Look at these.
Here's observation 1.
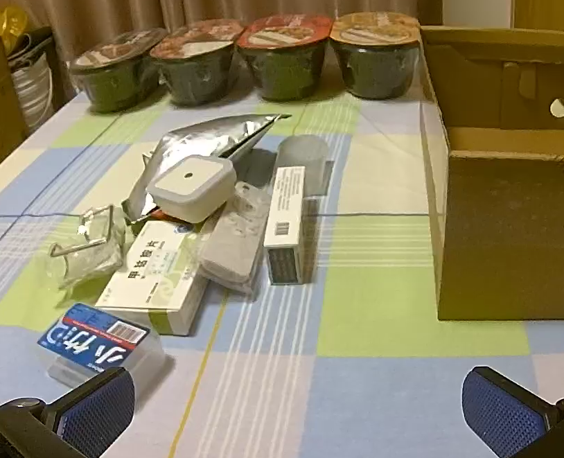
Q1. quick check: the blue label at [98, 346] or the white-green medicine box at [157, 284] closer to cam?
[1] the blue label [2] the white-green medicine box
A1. [1] the blue label

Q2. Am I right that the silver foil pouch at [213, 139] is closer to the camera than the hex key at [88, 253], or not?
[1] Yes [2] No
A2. [2] No

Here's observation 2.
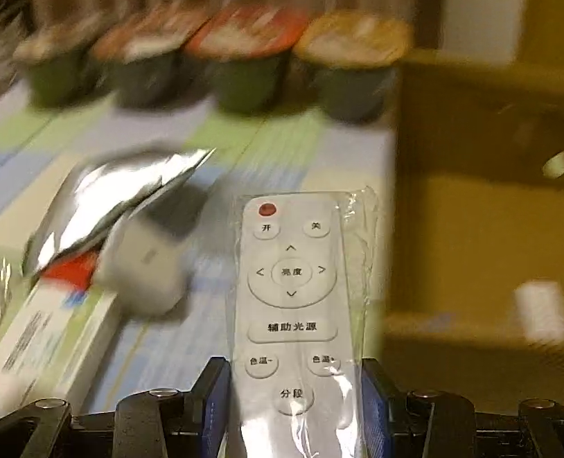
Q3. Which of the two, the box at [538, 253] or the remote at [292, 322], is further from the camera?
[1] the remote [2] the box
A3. [2] the box

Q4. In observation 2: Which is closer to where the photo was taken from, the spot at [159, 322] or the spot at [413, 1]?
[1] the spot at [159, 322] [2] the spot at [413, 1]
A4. [1] the spot at [159, 322]

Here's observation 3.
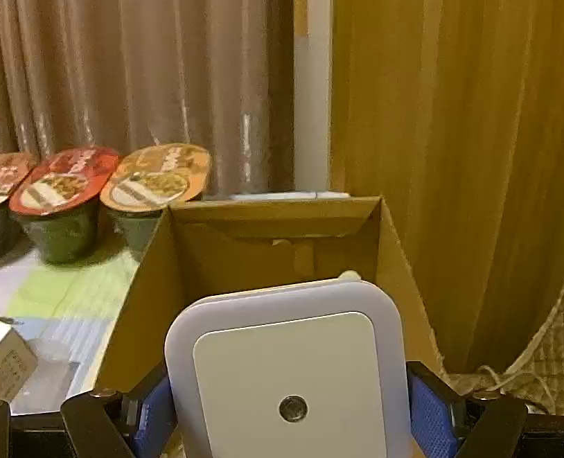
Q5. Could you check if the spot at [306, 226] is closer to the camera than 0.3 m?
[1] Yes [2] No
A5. [2] No

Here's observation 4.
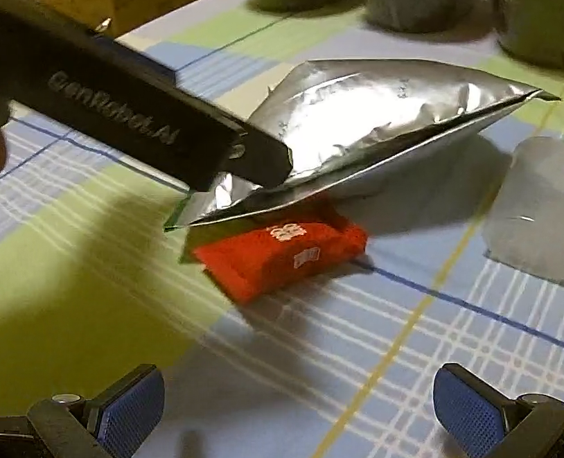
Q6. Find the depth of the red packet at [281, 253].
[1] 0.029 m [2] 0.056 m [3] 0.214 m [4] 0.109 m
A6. [3] 0.214 m

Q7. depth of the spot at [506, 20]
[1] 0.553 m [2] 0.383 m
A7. [2] 0.383 m

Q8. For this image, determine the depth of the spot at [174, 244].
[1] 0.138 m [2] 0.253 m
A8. [2] 0.253 m

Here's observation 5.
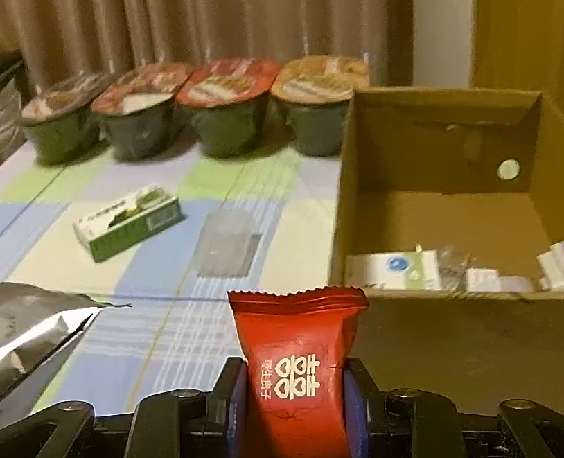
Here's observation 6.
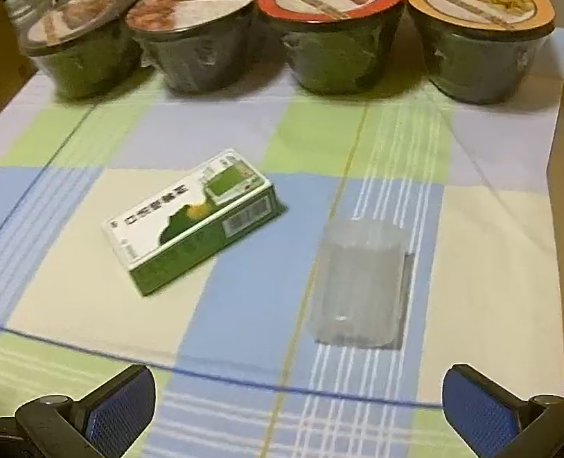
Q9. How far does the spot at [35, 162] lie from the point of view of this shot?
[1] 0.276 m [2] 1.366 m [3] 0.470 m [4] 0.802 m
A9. [3] 0.470 m

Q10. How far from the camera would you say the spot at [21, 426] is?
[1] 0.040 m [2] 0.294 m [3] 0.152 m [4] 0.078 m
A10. [4] 0.078 m

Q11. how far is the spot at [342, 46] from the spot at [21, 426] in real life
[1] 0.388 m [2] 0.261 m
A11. [1] 0.388 m

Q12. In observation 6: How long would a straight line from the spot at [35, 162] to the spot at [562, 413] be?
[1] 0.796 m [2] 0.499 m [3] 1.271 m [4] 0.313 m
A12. [2] 0.499 m

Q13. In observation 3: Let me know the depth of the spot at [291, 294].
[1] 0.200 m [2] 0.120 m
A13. [2] 0.120 m

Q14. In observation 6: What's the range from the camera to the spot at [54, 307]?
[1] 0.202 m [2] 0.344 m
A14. [2] 0.344 m

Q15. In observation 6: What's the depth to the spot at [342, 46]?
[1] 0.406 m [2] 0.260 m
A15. [1] 0.406 m

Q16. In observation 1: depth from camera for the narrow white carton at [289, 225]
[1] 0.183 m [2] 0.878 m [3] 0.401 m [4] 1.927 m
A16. [3] 0.401 m

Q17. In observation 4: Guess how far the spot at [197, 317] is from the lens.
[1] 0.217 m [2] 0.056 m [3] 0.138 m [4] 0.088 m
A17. [1] 0.217 m

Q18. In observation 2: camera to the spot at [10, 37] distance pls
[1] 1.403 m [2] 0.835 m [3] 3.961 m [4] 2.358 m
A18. [1] 1.403 m

